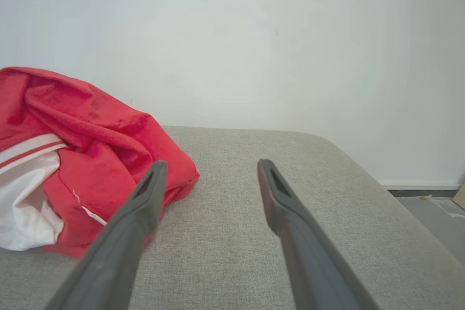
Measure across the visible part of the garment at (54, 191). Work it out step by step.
True size ≈ 18.2 cm
Edge pixels: (25, 249), (106, 93)
Apparent size = √((106 − 25)² + (249 − 93)²) = 176 px
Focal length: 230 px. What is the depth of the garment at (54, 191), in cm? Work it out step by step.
Distance = focal length × true size / apparent size = 230 × 18.2 / 176 = 23.8 cm
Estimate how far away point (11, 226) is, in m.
0.205
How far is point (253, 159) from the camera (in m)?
0.393
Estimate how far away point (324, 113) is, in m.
0.719
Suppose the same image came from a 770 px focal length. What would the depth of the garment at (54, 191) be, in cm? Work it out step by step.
Distance = focal length × true size / apparent size = 770 × 18.2 / 176 = 79.6 cm
